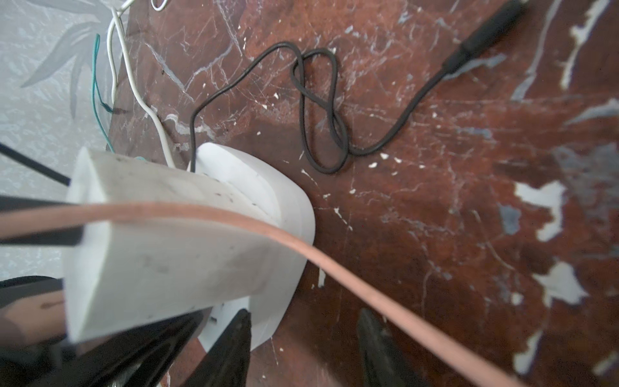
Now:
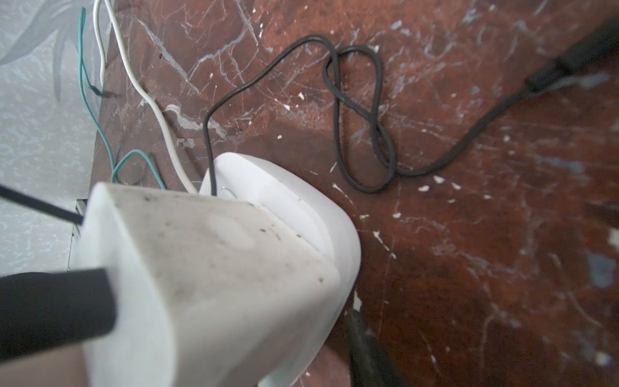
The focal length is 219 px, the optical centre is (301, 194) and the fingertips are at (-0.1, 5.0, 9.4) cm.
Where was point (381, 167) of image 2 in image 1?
[338, 150]
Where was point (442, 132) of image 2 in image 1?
[385, 115]
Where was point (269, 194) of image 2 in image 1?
[234, 173]
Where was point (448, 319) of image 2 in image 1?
[395, 280]
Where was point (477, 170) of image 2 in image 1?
[413, 144]
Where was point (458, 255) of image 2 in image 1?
[401, 221]
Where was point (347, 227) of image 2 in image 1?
[301, 200]
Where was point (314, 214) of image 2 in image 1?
[267, 186]
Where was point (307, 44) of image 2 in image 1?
[280, 51]
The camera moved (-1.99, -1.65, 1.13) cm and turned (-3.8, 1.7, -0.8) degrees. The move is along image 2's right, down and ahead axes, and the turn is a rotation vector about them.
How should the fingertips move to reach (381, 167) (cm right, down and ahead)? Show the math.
Match in image 1: (338, 150)
Lens distortion: small
Corrected for the turn = (338, 150) rotated by (3.8, -1.7, 0.8) degrees = (333, 135)
Parallax in x = 333 - 381 = -48 px
Pixels from centre = 333 - 301 = 32 px
Depth = (focal length · move right - pixels from centre · move ahead) / parallax = (219 · (-1.99) - 32 · 1.13) / (-48) = (-435.81 - 36.16) / (-48) = -471.97 / (-48) = 9.8 cm
Right of the camera = (x - centre x) · depth / focal length = (381 - 301) · 9.8 / 219 = 3.6 cm
Down from the camera = (y - centre y) · depth / focal length = (167 - 194) · 9.8 / 219 = -1.2 cm
From the fingertips = (right, down, depth) - fingertips = (3.6, -1.2, 9.8) - (-0.1, 5.0, 9.4) = (3.7, -6.2, 0.4) cm
Is that point where the fingertips would close? no
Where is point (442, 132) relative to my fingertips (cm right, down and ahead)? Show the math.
Match in image 1: (385, 115)
Lens distortion: small
Corrected for the turn = (385, 115) rotated by (3.8, -1.7, 0.8) degrees = (381, 100)
Parallax in x = 381 - 442 = -61 px
Pixels from centre = 381 - 301 = 80 px
Depth = (focal length · move right - pixels from centre · move ahead) / parallax = (219 · (-1.99) - 80 · 1.13) / (-61) = (-435.81 - 90.4) / (-61) = -526.21 / (-61) = 8.6 cm
Right of the camera = (x - centre x) · depth / focal length = (442 - 301) · 8.6 / 219 = 5.5 cm
Down from the camera = (y - centre y) · depth / focal length = (132 - 194) · 8.6 / 219 = -2.4 cm
From the fingertips = (right, down, depth) - fingertips = (5.5, -2.4, 8.6) - (-0.1, 5.0, 9.4) = (5.6, -7.4, -0.8) cm
Is that point where the fingertips would close? no
